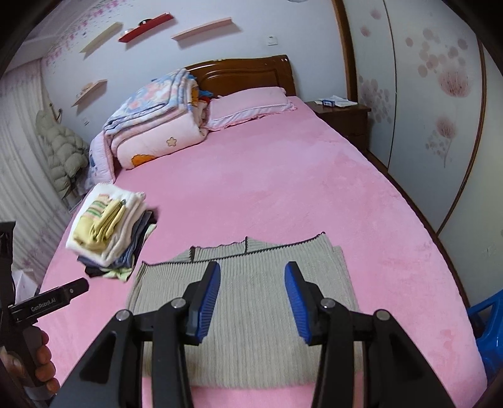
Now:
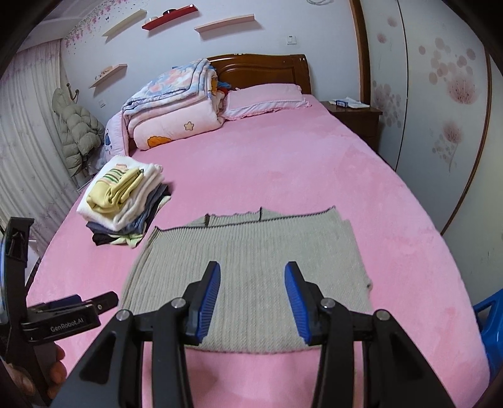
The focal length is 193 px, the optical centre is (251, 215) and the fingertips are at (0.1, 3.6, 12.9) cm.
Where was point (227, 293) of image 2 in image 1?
[217, 335]
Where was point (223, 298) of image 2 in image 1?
[213, 339]
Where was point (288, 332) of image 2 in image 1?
[277, 373]
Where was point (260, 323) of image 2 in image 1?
[250, 364]
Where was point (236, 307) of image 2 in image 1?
[226, 350]
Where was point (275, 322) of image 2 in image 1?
[264, 363]
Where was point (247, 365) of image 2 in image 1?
[241, 401]
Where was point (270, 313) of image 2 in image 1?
[259, 354]
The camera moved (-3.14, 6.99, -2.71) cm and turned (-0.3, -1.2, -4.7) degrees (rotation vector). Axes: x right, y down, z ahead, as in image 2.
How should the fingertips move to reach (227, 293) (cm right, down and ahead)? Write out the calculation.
Same point in image 1: (217, 335)
Lens distortion: too large to triangulate
Estimated depth: about 34.3 cm
Right of the camera: about -4.5 cm
Down from the camera: about 14.7 cm
Offset = (right, down, depth) - fingertips = (-4.5, 14.7, 34.3) - (0.1, 3.6, 12.9) = (-4.6, 11.1, 21.4) cm
Between the fingers? no
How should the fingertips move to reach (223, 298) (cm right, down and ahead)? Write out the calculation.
Same point in image 1: (213, 339)
Lens distortion: too large to triangulate
Estimated depth: about 33.7 cm
Right of the camera: about -5.2 cm
Down from the camera: about 15.5 cm
Offset = (right, down, depth) - fingertips = (-5.2, 15.5, 33.7) - (0.1, 3.6, 12.9) = (-5.3, 11.9, 20.8) cm
Between the fingers? no
